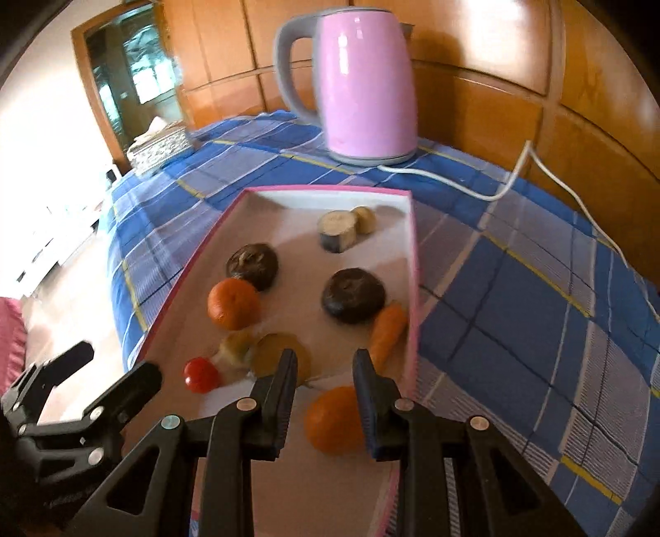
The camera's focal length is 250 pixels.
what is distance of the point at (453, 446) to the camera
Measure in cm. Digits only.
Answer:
6.1
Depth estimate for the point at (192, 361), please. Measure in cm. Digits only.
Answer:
15.0
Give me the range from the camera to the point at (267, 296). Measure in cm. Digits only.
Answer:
20.4
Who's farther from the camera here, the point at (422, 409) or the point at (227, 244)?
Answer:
point at (227, 244)
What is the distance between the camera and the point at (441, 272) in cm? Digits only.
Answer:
20.3
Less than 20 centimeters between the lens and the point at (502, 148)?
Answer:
No
